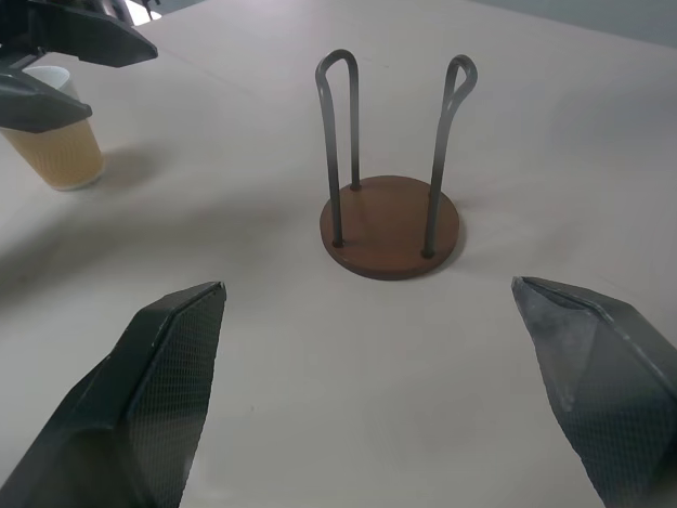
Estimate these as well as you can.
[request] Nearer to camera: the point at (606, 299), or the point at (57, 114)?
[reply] the point at (606, 299)
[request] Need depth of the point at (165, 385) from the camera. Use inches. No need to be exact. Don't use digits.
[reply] three inches
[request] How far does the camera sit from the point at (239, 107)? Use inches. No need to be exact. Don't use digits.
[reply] nineteen inches
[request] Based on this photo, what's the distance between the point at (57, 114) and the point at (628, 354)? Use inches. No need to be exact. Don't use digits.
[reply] nine inches
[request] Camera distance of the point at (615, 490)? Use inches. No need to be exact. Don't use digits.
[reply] three inches
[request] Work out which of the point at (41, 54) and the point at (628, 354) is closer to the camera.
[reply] the point at (628, 354)
